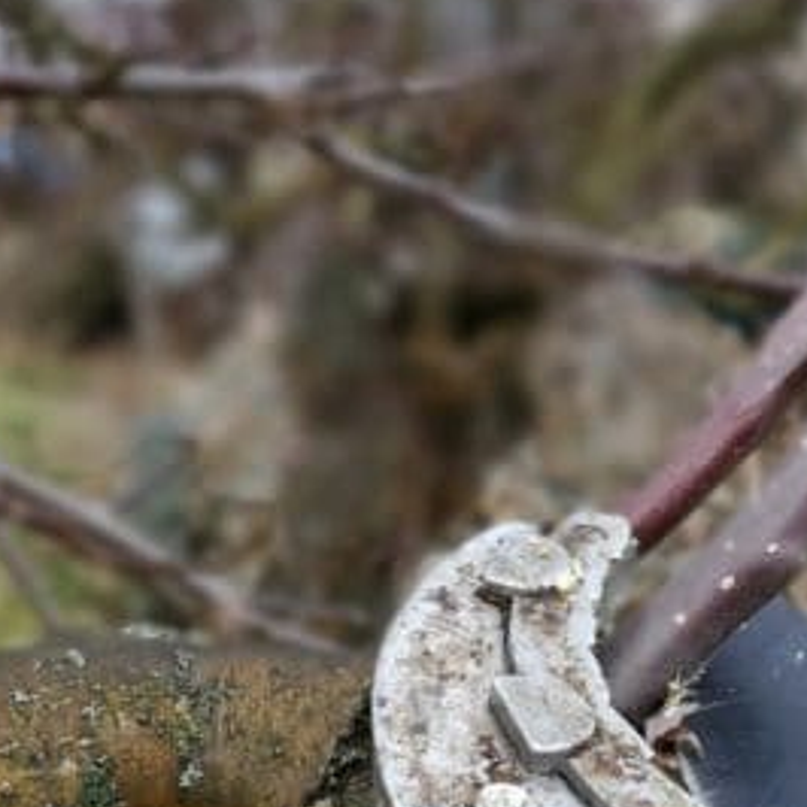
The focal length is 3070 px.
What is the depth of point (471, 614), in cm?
25.7
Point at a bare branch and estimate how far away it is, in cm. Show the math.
Location: (541, 229)
Edge pixels: (304, 144), (784, 301)
Apparent span = sqrt((784 - 304)^2 + (301 - 144)^2) = 505 px
Physical span ≈ 7.2 cm
Distance = focal length * physical span / apparent span = 3070 * 7.2 / 505 = 43.8 cm
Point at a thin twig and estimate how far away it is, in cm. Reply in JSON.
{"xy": [19, 486], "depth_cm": 41.9}
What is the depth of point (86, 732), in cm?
25.1
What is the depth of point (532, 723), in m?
0.248
